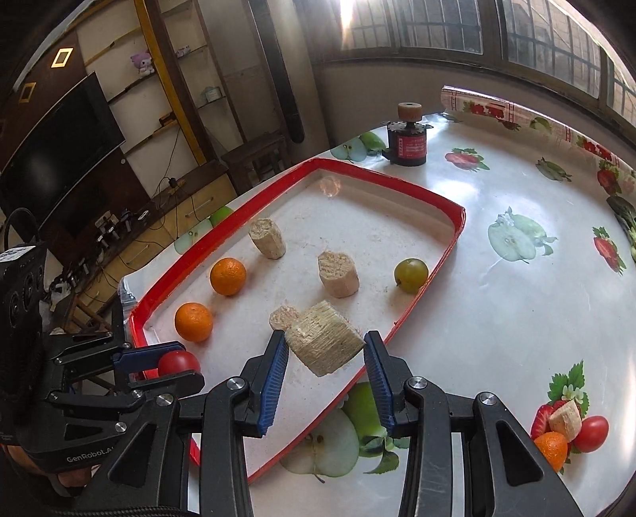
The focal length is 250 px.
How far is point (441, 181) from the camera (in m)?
0.282
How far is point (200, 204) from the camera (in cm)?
150.7
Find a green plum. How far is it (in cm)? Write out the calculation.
Location: (410, 275)
Opposite edges: (400, 288), (421, 260)
Size in pixels = √((421 - 400)² + (288 - 260)²) = 35 px
Actual size ≈ 2.7 cm
Distance = focal length · actual size / size in pixels = 250 · 2.7 / 35 = 19.3 cm
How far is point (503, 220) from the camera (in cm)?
22.0
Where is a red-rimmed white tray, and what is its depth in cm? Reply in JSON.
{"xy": [444, 203], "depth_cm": 21.4}
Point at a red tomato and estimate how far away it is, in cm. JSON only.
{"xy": [178, 362], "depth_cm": 14.3}
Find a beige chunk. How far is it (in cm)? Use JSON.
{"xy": [324, 344], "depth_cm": 10.6}
